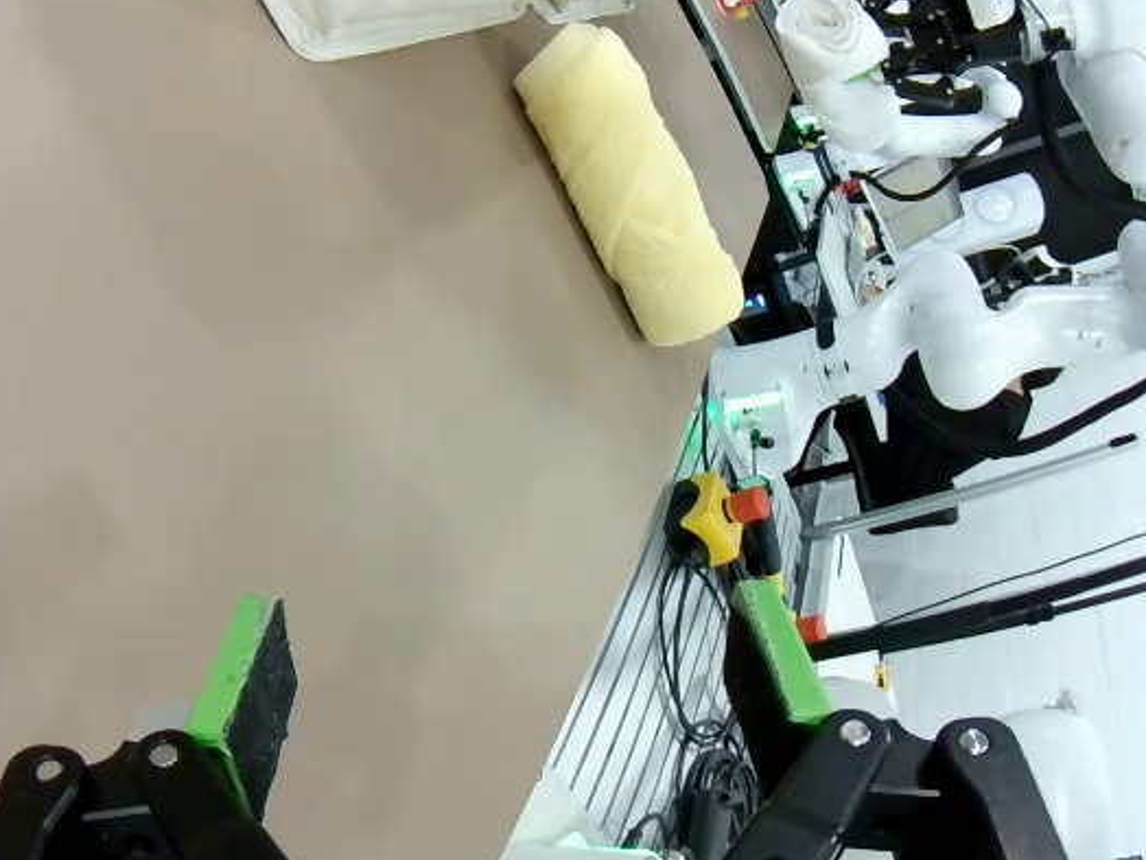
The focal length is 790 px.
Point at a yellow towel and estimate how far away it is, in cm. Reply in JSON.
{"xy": [628, 178], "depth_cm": 48.9}
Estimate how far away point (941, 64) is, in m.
0.587
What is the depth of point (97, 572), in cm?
20.3
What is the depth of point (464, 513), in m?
0.343
